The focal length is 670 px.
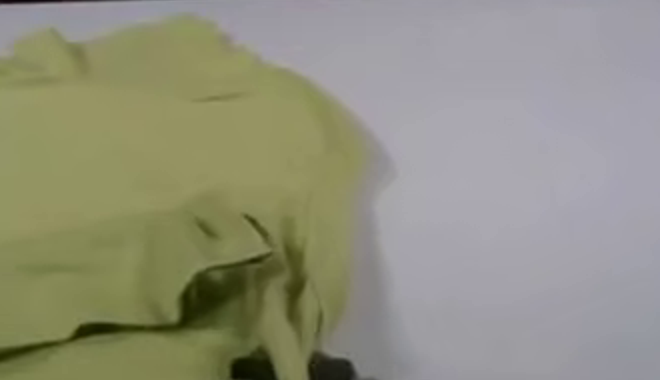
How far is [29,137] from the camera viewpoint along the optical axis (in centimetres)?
37.7

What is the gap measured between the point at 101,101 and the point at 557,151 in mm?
272

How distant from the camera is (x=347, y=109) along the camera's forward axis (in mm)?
412

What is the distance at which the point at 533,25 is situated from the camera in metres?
0.53

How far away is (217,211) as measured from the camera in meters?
0.30

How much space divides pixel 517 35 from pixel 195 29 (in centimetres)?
24.1

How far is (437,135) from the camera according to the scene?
15.15 inches

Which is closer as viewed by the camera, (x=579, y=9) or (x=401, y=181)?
(x=401, y=181)

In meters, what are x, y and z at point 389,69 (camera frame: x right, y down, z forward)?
(0.039, -0.082, 0.461)

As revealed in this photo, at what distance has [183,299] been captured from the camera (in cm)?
25.7

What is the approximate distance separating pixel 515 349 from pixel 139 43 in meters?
0.36

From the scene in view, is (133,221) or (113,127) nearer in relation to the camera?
(133,221)

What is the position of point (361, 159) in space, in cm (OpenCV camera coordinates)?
(1.6, -1.6, 35.8)

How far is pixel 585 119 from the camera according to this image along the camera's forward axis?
15.87 inches

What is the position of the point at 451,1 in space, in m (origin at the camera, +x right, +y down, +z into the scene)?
(0.100, -0.157, 0.574)

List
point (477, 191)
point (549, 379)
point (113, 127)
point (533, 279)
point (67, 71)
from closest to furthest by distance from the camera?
point (549, 379) < point (533, 279) < point (477, 191) < point (113, 127) < point (67, 71)

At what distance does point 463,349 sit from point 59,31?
0.39m

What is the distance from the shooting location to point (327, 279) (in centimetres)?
26.8

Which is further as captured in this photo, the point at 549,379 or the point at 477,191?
the point at 477,191

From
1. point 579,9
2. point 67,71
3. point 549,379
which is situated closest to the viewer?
point 549,379

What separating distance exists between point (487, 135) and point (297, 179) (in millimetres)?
118

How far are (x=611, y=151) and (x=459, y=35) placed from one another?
0.582ft

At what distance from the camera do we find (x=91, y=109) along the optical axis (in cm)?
40.2
